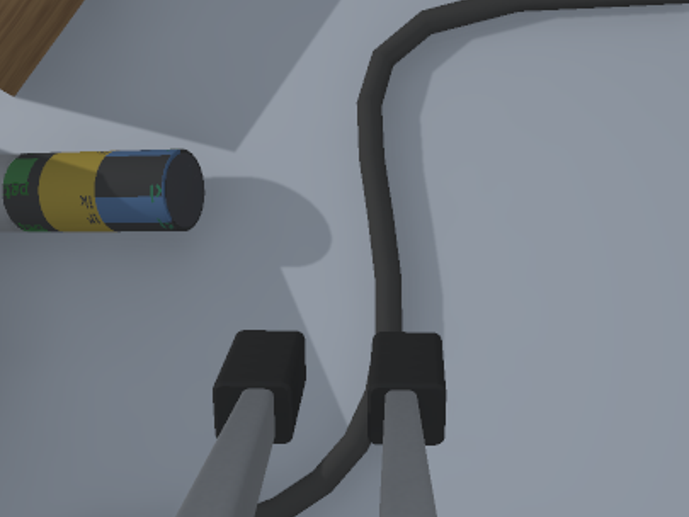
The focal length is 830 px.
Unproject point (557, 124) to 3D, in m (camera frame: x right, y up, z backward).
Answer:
(0.052, 0.033, -0.197)

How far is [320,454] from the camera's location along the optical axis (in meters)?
0.20

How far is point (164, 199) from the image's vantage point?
0.20 metres

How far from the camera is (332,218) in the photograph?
21.1 cm

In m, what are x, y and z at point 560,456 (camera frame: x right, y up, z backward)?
(0.048, -0.044, -0.182)

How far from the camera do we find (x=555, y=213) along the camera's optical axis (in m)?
0.19

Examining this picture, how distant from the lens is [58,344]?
0.23m

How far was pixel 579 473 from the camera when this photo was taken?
0.18 metres

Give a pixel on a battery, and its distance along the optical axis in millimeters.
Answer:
(67,191), 213 millimeters

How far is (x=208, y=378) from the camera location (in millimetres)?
213

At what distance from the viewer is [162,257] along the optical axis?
22.4 centimetres
